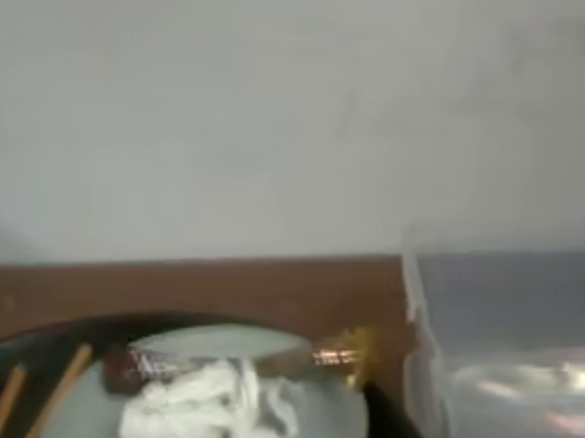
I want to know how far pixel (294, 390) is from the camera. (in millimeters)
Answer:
467 mm
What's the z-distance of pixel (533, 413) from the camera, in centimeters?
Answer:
30.3 cm
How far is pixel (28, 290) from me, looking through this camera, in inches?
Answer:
25.3 in
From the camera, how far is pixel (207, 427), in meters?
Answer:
0.419 m
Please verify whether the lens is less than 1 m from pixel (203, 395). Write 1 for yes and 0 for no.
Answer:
1
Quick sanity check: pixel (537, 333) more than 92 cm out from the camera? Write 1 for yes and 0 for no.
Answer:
0
